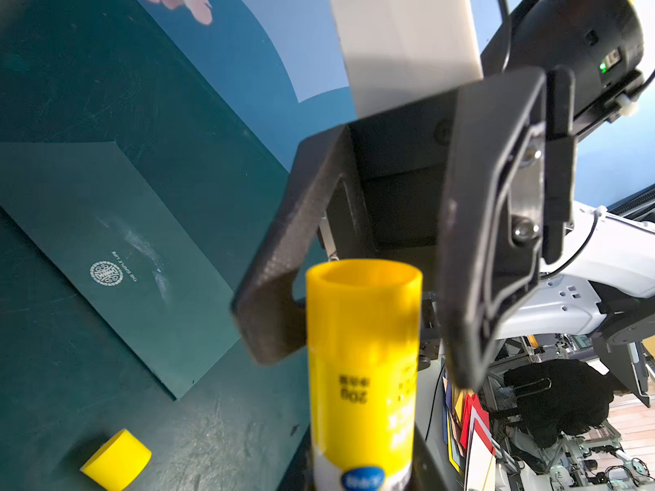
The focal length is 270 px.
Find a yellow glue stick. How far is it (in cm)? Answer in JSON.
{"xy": [378, 415], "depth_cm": 6.2}
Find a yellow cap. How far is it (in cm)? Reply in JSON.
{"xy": [116, 464], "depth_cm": 16.8}
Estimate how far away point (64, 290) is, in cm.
19.6
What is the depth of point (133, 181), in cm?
26.5
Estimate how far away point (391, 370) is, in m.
0.062
